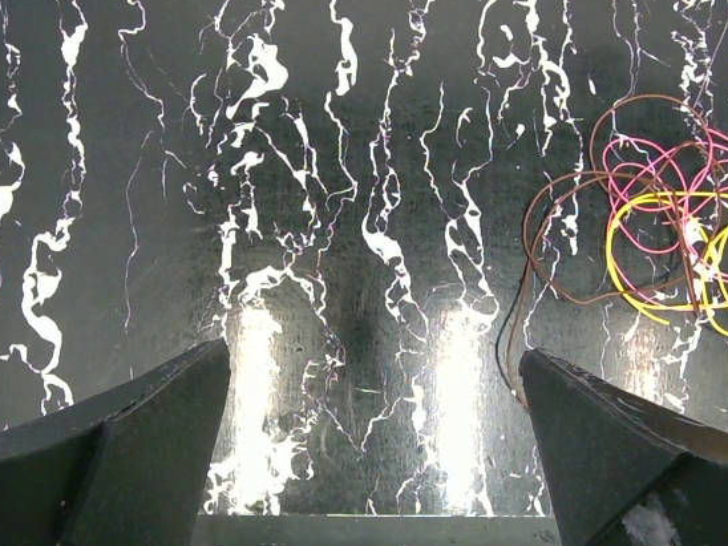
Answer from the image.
With the point at x=644, y=445 set to zero depth, the point at x=562, y=17 sits at 27.7cm.
In this image, the depth of the point at x=312, y=44 is roughly 35.1cm.
The segment joining the point at x=671, y=110 and the point at x=444, y=485 has a length of 29.9cm.
Measured from the camera, the point at x=255, y=530 is 32.9cm away.
In this image, the depth of the point at x=444, y=485 is roughly 32.9cm.
The point at x=211, y=257 appears at a camera distance of 33.8cm.
